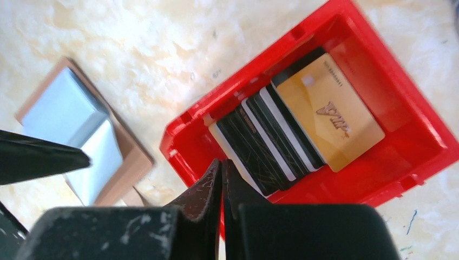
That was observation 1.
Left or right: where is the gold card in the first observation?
Right

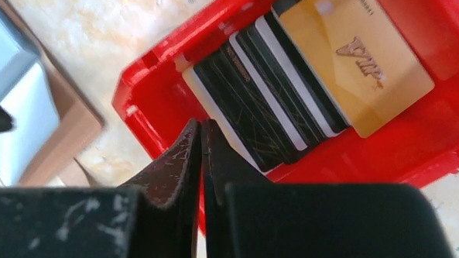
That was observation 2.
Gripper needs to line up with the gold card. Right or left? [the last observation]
Right

